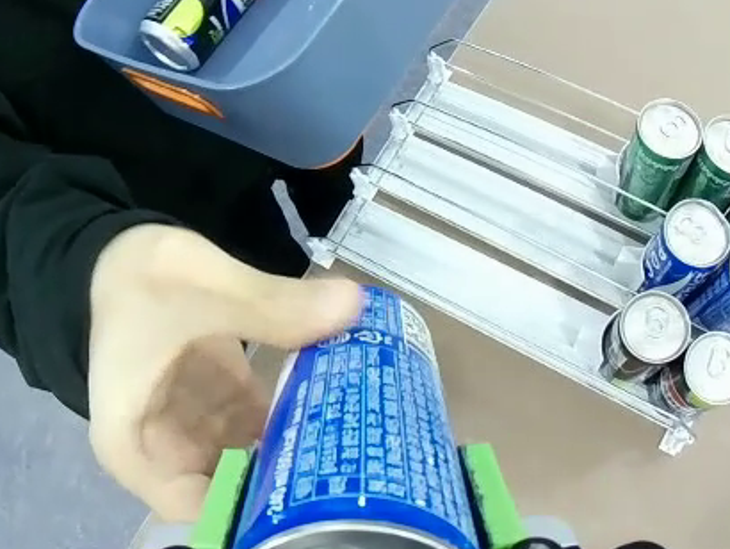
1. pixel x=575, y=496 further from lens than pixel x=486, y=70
no
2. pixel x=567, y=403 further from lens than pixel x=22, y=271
yes
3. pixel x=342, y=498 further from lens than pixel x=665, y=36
no
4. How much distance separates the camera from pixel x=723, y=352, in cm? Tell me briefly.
Measured from the camera, pixel x=723, y=352 is 39.9 centimetres away.
